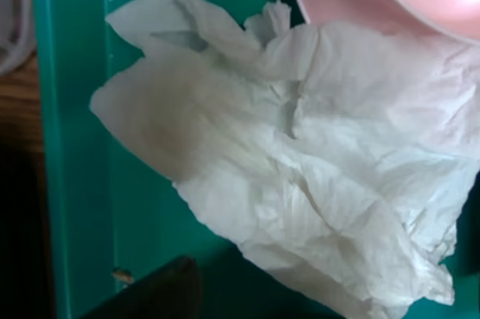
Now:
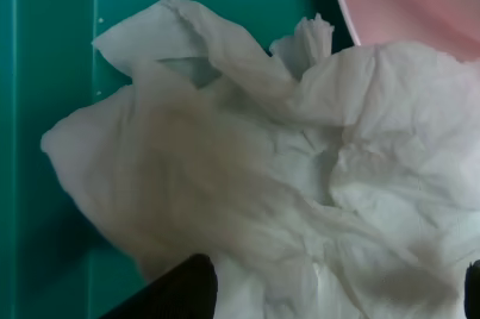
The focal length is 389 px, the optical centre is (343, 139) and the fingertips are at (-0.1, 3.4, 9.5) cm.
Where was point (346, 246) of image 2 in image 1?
[309, 170]
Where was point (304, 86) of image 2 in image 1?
[268, 52]
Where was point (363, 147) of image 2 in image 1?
[313, 96]
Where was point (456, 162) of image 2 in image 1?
[384, 109]
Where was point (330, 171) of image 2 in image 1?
[292, 116]
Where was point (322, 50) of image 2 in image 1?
[282, 26]
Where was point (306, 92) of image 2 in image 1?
[270, 57]
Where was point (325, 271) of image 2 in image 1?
[295, 188]
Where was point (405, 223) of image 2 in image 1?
[349, 154]
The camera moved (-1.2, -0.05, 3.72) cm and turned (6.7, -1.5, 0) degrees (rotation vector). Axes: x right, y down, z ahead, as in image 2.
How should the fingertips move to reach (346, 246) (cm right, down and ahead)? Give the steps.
Match in image 1: (309, 170)
Lens distortion: small
Without the rotation = (309, 170) rotated by (-6.7, 1.5, 0) degrees = (319, 216)
Disparity in y = 216 − 246 = -30 px
Pixels from centre = 216 − 139 = 77 px
Depth = (focal length × move down − pixels from centre × move ahead) ÷ disparity = (389 × (-0.05) − 77 × 3.72) ÷ (-30) = (-19.45 − 286.44) ÷ (-30) = -305.89 ÷ (-30) = 10.2 cm
Right of the camera = (x − centre x) × depth ÷ focal length = (346 − 343) × 10.2 ÷ 389 = 0.1 cm
Down from the camera = (y − centre y) × depth ÷ focal length = (246 − 139) × 10.2 ÷ 389 = 2.8 cm
From the fingertips = (right, down, depth) − fingertips = (0.1, 2.8, 10.2) − (-0.1, 3.4, 9.5) = (0.2, -0.6, 0.7) cm
Between the fingers? maybe
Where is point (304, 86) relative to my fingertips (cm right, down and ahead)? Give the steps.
Match in image 1: (268, 52)
Lens distortion: small
Without the rotation = (268, 52) rotated by (-6.7, 1.5, 0) degrees = (280, 99)
Disparity in x = 280 − 304 = -24 px
Pixels from centre = 280 − 343 = -63 px
Depth = (focal length × move right − pixels from centre × move ahead) ÷ disparity = (389 × (-1.2) − (-63) × 3.72) ÷ (-24) = (-466.8 − (-234.36)) ÷ (-24) = -232.44 ÷ (-24) = 9.7 cm
Right of the camera = (x − centre x) × depth ÷ focal length = (304 − 343) × 9.7 ÷ 389 = -1.0 cm
Down from the camera = (y − centre y) × depth ÷ focal length = (86 − 139) × 9.7 ÷ 389 = -1.3 cm
From the fingertips = (right, down, depth) − fingertips = (-1.0, -1.3, 9.7) − (-0.1, 3.4, 9.5) = (-0.9, -4.7, 0.2) cm
Between the fingers? no
